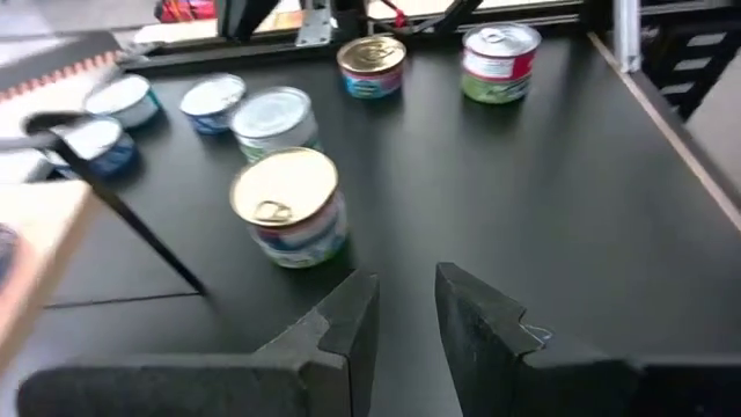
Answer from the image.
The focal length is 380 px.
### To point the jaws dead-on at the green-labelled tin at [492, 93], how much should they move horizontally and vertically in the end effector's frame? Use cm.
It's 13.1 centimeters right and 3.6 centimeters up.

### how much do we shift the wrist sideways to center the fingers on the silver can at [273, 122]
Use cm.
Something like 11.3 centimeters left.

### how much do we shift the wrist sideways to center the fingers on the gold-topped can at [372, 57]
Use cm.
Something like 1.4 centimeters left.

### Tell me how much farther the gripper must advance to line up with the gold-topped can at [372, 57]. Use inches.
Approx. 16.6 inches.

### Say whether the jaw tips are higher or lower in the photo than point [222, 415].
In the photo, the jaw tips appear higher than point [222, 415].

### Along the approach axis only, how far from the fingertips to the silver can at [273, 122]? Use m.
0.293 meters ahead.

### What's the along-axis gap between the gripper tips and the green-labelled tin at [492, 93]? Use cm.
The green-labelled tin at [492, 93] is 37.5 centimeters ahead.

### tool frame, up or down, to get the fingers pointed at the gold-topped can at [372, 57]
Shift up.

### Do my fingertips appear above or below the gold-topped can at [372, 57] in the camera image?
In the camera image, the fingertips are below the gold-topped can at [372, 57].

